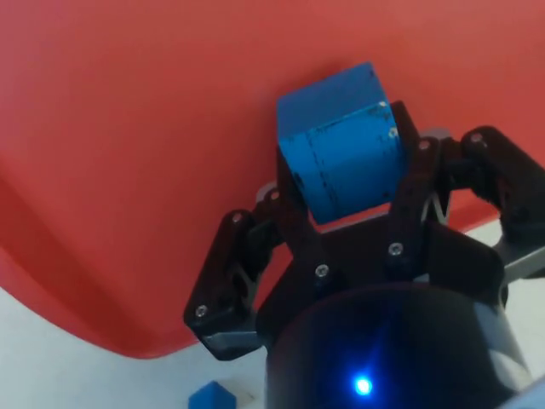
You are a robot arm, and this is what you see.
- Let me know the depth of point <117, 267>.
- about 34.7 cm
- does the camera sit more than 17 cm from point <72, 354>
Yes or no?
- yes
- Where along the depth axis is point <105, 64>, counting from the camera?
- about 27.8 cm
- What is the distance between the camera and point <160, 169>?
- about 31.1 cm
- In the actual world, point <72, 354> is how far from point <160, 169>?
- about 17.5 cm
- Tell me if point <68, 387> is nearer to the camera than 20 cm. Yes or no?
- no
